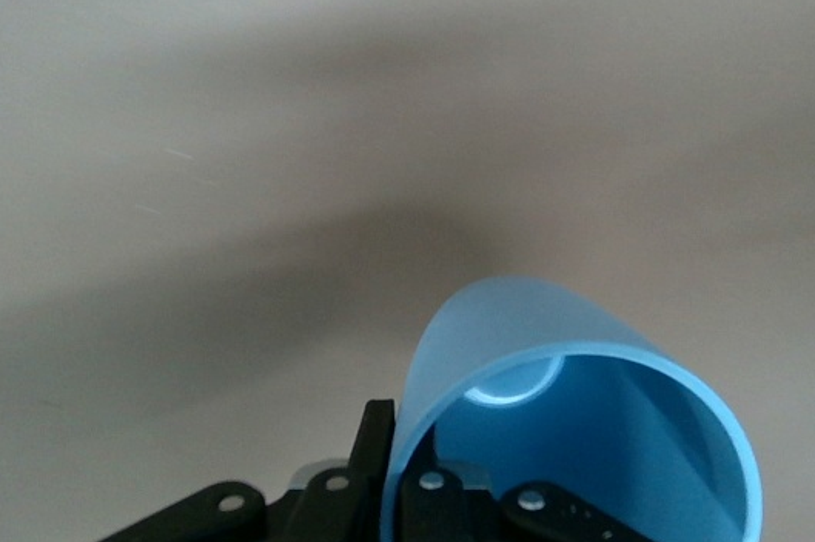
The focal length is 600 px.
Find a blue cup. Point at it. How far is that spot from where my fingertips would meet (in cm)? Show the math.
Where the fingertips would meet: pixel (398, 435), depth ≈ 16.4 cm
Blue cup: pixel (535, 387), depth ≈ 22.9 cm
Forward = object depth − fingertip depth = 22.9 − 16.4 = 6.5 cm
Right of the fingertips ≈ 4.8 cm
Down from the fingertips ≈ 0.6 cm
Distance = √(forward² + right² + down²) = √(6.5² + 4.8² + 0.6²) = 8.1 cm
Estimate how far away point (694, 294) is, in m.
0.336
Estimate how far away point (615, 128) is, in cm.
28.8
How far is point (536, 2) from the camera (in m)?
0.258
